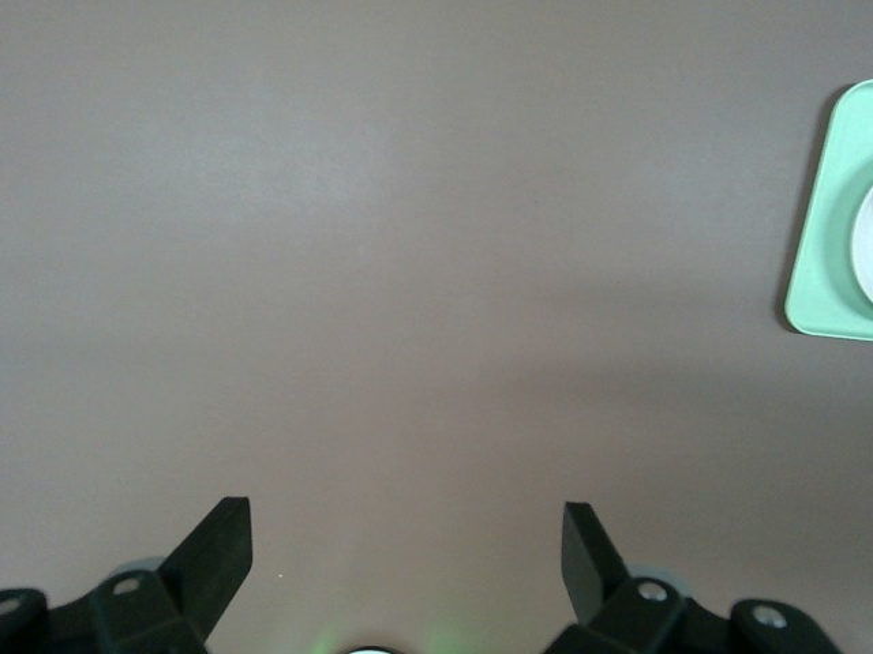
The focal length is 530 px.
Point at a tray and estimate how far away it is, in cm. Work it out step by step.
Pixel: (817, 266)
Edge pixels: (827, 126), (827, 335)
Span in the image = 335 − 126 = 209 px
Real span ≈ 22.7 cm
Depth = focal length × real span ÷ span in the image = 530 × 22.7 ÷ 209 = 57.6 cm
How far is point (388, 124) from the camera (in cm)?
57.1
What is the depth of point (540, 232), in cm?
58.7
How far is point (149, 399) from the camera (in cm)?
63.8
